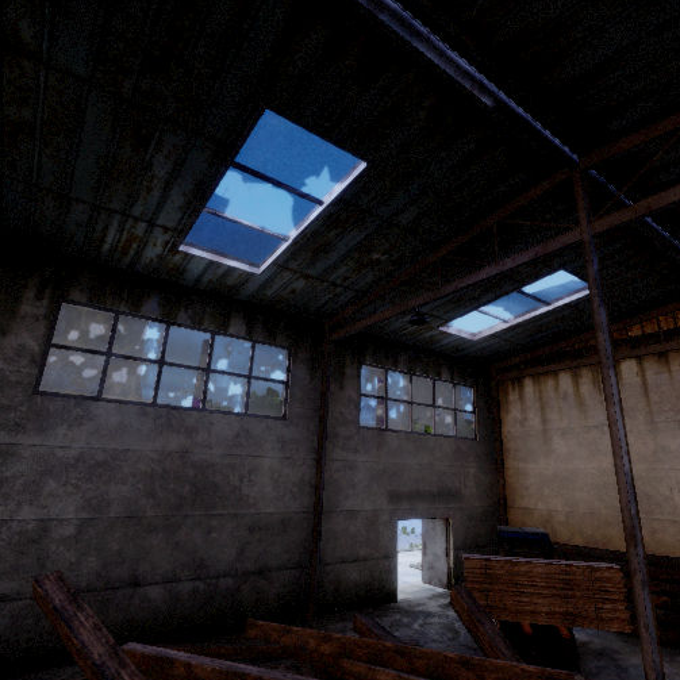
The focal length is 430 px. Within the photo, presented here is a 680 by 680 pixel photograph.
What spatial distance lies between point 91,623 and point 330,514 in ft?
26.7

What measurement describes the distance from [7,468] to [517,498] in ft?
48.9

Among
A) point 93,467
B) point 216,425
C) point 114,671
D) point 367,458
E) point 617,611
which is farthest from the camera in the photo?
point 367,458

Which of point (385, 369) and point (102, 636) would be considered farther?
point (385, 369)

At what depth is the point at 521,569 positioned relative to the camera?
302 inches

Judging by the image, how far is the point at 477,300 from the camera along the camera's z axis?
39.7ft

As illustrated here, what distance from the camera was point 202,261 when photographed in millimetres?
10177

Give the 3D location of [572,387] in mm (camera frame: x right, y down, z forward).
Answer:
(8125, 1644, 14603)

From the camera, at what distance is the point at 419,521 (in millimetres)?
36623

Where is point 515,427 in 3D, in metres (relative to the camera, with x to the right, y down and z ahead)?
(6.74, 3.35, 16.17)

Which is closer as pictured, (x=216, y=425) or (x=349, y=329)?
(x=216, y=425)

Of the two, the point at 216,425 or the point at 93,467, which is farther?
the point at 216,425

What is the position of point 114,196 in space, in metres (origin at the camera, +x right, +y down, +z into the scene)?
(-4.10, -2.63, 8.15)

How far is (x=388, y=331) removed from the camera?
46.4 ft

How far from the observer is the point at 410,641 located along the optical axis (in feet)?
29.5

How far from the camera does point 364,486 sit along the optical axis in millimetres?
12815

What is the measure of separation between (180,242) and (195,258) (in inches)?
27.8

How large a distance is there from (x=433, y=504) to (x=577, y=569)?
22.8ft

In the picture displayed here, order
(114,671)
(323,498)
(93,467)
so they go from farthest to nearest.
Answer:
(323,498) → (93,467) → (114,671)

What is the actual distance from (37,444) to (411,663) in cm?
793

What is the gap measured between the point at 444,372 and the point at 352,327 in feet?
17.7

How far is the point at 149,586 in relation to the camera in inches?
368

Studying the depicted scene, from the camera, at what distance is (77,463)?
30.0 feet
